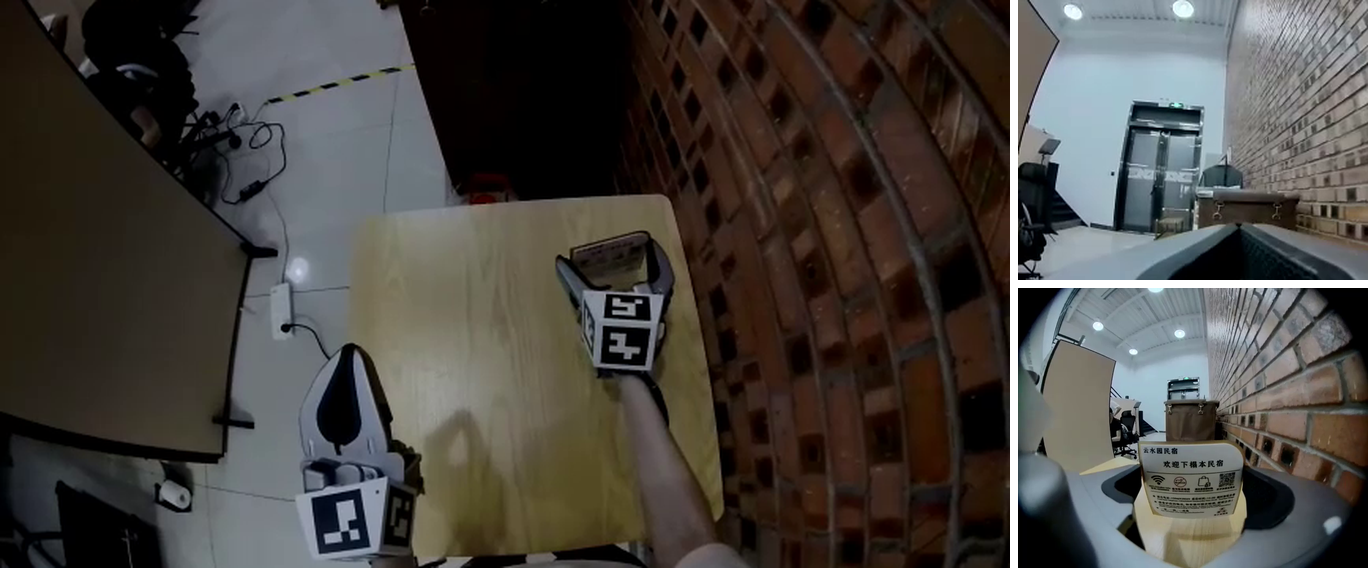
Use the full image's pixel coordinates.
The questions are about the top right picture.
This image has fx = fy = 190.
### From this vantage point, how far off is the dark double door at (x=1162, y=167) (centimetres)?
461.2

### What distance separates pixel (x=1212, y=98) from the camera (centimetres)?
488.3

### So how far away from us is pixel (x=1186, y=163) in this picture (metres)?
4.624

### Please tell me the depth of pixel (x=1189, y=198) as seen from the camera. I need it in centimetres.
443.3

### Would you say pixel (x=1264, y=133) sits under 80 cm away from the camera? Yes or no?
No

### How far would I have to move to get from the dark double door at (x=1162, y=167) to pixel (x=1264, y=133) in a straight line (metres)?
3.445

